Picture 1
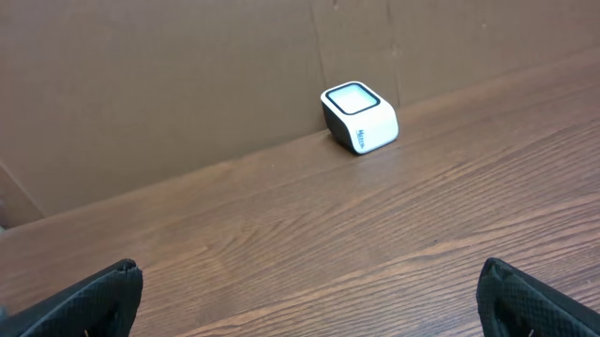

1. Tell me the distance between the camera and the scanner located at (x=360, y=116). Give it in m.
About 0.491 metres.
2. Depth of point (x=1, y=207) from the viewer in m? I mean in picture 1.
About 0.629 metres.
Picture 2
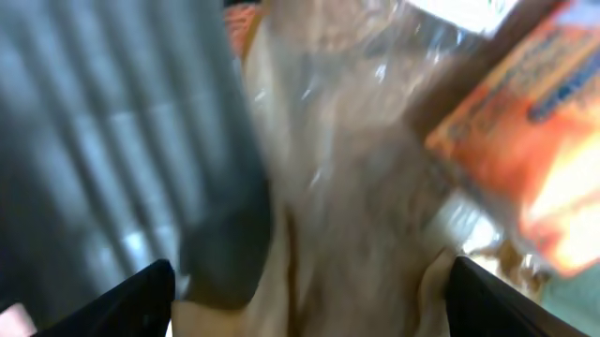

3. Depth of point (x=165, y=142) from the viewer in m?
About 0.092 metres.
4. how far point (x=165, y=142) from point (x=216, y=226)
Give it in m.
About 0.031 metres.
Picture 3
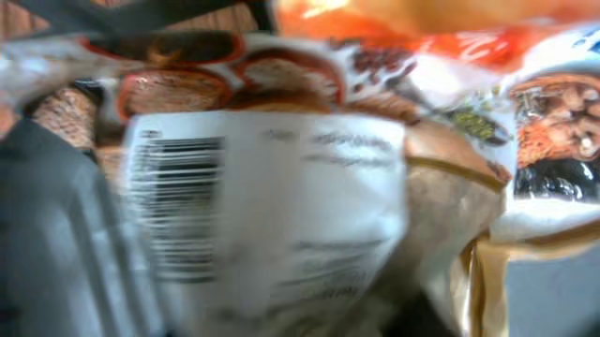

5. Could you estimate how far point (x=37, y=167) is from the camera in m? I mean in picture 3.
About 0.095 metres.
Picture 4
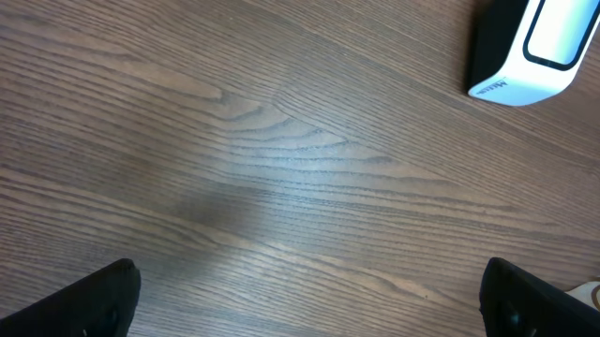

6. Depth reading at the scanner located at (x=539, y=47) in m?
About 0.292 metres.
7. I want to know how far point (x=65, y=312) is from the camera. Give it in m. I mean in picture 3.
About 0.106 metres.
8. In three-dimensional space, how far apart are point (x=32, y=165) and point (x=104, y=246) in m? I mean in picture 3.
About 0.034 metres.
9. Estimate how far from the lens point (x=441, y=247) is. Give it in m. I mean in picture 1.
About 0.305 metres.
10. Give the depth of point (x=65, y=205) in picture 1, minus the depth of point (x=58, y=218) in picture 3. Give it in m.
0.544 metres.
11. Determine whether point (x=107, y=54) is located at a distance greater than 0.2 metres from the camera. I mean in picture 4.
Yes.
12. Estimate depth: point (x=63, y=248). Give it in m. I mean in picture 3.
About 0.105 metres.
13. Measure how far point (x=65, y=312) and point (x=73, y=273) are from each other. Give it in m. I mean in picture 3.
About 0.014 metres.
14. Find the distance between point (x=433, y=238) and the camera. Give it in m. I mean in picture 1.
About 0.318 metres.
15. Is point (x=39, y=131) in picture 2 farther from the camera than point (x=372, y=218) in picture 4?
No.
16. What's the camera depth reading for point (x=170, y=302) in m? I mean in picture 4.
About 0.268 metres.
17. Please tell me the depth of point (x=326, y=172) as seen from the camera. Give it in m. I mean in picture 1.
About 0.489 metres.
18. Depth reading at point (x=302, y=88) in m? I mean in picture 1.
About 0.606 metres.
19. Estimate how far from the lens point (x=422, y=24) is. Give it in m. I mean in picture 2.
About 0.088 metres.
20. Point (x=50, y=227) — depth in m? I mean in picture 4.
About 0.245 metres.
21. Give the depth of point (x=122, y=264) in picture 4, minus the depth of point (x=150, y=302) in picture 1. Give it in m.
-0.252 metres.
